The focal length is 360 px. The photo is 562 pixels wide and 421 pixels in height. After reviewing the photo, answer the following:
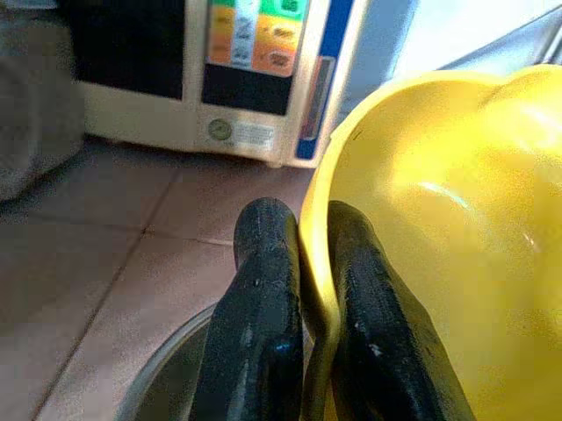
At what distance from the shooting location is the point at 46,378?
15.0 cm

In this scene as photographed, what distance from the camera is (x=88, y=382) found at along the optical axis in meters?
0.152

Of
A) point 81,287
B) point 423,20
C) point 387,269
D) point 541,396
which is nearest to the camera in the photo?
point 387,269

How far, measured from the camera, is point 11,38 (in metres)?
0.194

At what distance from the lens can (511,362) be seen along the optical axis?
0.127m

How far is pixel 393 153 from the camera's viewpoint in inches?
5.13

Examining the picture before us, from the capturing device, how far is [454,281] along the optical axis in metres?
0.136

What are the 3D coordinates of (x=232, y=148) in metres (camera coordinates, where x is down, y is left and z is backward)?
(-0.054, 0.045, -0.311)

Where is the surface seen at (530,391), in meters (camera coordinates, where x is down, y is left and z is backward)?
(0.062, -0.085, -0.120)

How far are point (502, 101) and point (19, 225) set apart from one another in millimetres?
266

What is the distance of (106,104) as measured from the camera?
0.283 metres

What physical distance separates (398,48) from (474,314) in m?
0.390

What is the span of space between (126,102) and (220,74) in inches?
3.16

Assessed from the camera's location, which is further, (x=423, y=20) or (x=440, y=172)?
(x=423, y=20)

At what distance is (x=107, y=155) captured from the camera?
0.306 m

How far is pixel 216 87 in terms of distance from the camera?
0.920ft

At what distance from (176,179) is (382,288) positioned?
10.48 inches

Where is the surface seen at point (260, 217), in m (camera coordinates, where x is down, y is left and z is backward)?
(0.002, 0.006, -0.087)

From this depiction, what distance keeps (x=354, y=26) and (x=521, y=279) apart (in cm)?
21.6

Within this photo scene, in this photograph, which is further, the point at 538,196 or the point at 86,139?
the point at 86,139

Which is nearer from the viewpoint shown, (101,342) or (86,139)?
(101,342)

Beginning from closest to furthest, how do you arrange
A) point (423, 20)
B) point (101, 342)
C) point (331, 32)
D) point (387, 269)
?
point (387, 269), point (101, 342), point (331, 32), point (423, 20)

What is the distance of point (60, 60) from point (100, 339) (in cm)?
18.4
